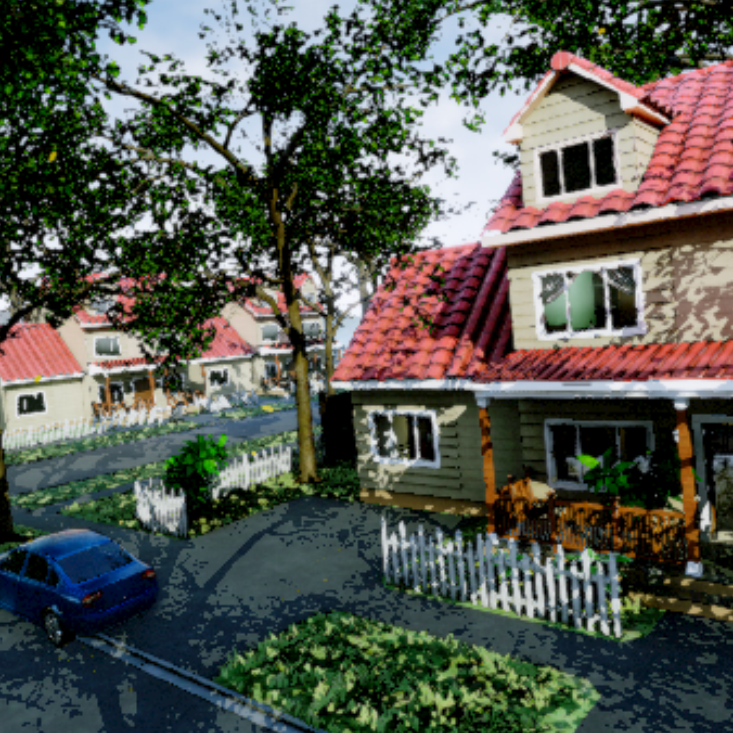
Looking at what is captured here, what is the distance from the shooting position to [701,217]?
12.9 metres

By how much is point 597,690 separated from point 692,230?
7.89 m

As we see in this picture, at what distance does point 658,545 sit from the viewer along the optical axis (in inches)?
508

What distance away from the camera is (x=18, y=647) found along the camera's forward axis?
1109cm

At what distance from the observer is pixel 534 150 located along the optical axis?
1444cm

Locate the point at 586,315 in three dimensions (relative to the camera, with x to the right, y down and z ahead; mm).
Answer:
(5279, -1284, 18214)

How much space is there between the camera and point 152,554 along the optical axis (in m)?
15.4

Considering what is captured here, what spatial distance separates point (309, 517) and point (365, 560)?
138 inches

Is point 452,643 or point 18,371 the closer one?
point 452,643

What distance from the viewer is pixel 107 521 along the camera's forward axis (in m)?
18.3

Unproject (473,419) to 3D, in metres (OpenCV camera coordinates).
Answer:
(2.37, 1.22, 16.82)

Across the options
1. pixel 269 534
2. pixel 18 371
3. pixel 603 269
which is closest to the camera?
pixel 603 269

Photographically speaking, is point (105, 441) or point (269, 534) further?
point (105, 441)

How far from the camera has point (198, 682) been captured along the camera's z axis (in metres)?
9.87

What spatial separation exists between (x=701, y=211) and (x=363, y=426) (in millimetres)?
9363

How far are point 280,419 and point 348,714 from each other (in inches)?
1214

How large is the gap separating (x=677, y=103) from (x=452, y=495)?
32.1ft

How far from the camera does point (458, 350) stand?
16.8 metres

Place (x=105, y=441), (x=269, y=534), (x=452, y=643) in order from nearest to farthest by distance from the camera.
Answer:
(x=452, y=643), (x=269, y=534), (x=105, y=441)

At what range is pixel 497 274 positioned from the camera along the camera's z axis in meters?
18.2

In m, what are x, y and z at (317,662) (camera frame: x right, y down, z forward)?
(-0.78, 4.33, 10.30)

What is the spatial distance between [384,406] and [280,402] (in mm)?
30741

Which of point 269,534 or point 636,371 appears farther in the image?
point 269,534
